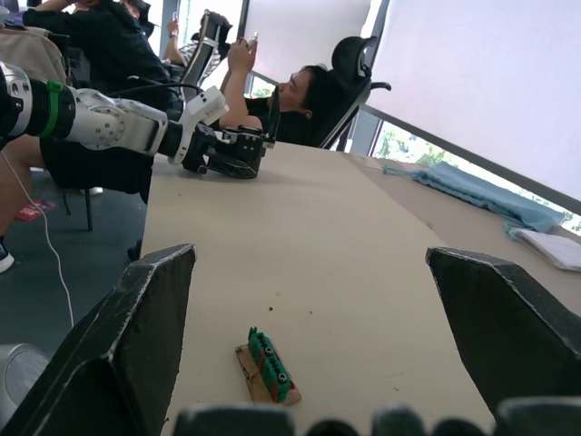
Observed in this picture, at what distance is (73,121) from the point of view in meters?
0.40

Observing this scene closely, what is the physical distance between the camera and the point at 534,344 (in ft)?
0.21

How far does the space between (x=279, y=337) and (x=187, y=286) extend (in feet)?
0.59

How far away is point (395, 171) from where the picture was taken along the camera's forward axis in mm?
802

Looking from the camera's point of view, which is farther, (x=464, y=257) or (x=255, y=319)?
(x=255, y=319)

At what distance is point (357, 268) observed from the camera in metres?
0.38

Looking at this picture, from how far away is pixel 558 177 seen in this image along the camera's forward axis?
88.3 cm

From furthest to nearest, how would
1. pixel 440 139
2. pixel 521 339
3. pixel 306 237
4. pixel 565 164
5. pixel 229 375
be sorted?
pixel 440 139
pixel 565 164
pixel 306 237
pixel 229 375
pixel 521 339

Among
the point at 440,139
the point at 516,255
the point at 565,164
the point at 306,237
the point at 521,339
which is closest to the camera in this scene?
the point at 521,339

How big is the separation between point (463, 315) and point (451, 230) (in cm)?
50.8

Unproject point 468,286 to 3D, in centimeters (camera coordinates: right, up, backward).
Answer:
(4.2, -1.7, -8.4)

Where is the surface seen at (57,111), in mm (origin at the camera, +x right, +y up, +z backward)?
(-256, 113, -384)

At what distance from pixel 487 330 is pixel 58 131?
456 mm

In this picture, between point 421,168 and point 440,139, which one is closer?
point 421,168

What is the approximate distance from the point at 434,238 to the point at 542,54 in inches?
32.13

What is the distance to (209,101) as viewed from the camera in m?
0.48

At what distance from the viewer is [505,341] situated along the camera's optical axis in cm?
7.2

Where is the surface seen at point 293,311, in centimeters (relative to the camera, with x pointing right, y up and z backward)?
(0.1, -7.9, -29.6)

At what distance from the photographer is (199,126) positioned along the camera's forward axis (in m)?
0.48

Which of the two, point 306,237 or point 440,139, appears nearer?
point 306,237

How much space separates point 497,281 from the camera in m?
0.07

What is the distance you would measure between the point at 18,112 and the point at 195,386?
13.05 inches

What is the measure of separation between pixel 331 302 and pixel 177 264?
0.24 metres
